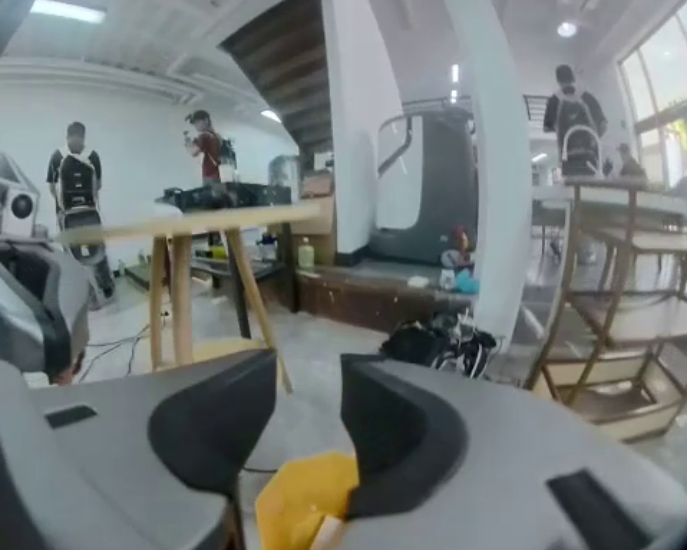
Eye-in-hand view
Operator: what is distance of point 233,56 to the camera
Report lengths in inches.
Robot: ~60.8 inches
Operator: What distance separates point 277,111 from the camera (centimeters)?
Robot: ~239.6 centimeters
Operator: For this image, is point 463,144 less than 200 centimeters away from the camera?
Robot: yes
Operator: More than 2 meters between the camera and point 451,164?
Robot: no
